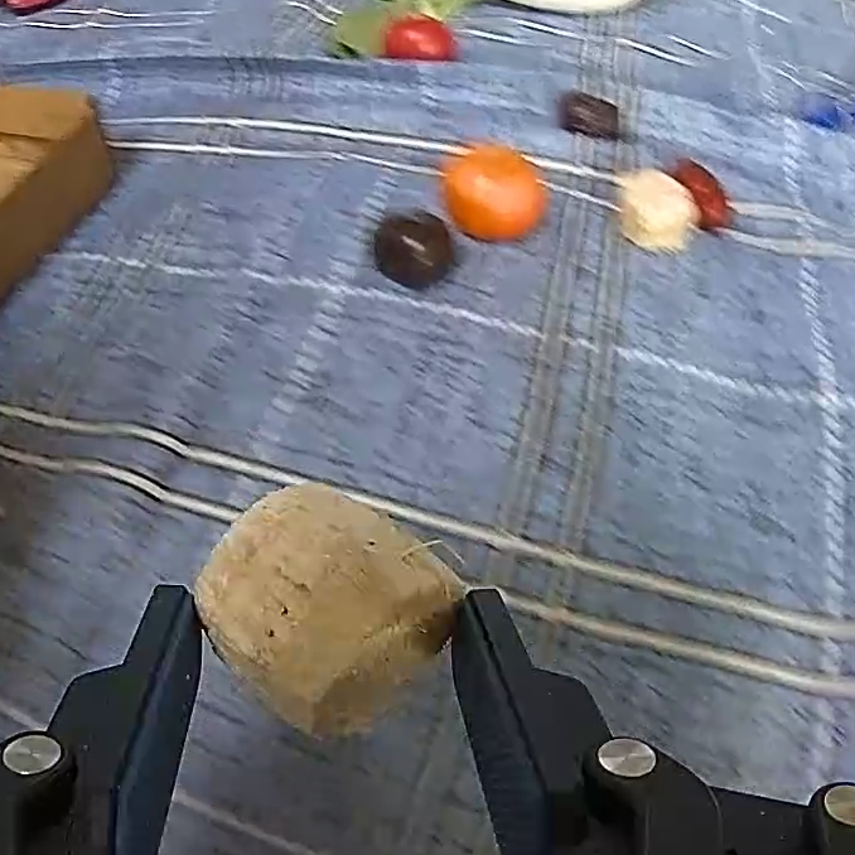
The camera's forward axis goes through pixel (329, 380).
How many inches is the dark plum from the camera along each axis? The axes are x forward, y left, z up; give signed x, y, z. [9.2, -1.1, 1.9]
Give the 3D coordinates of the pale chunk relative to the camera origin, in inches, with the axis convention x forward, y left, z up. [9.2, -4.4, 2.5]
